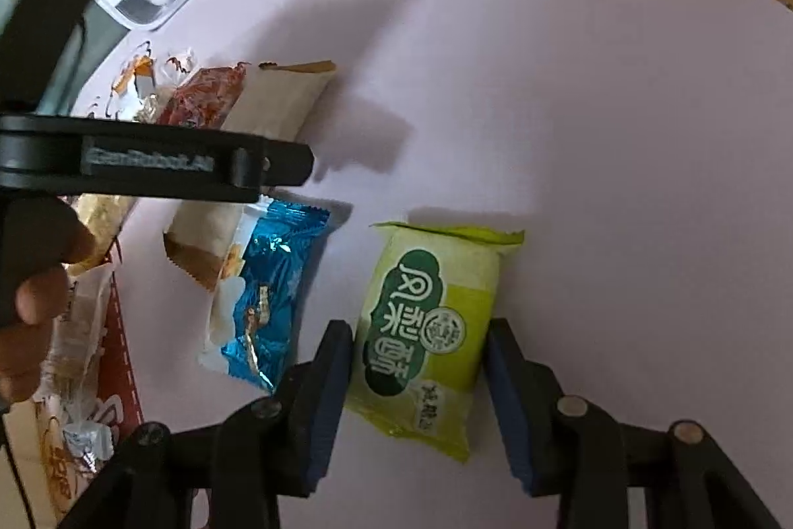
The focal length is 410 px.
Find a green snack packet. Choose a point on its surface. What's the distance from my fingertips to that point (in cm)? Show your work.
Where the fingertips would meet: at (420, 336), depth ~ 12.9 cm
Green snack packet: at (432, 293), depth ~ 11.3 cm
Forward = object depth - fingertip depth = 11.3 - 12.9 = -1.6 cm
Right of the fingertips ~ 0.3 cm
Down from the fingertips ~ -1.7 cm
Total distance = sqrt(forward**2 + right**2 + down**2) = sqrt((-1.6)**2 + 0.3**2 + (-1.7)**2) = 2.4 cm
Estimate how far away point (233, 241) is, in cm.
15.8
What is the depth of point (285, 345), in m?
0.144
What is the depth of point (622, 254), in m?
0.124
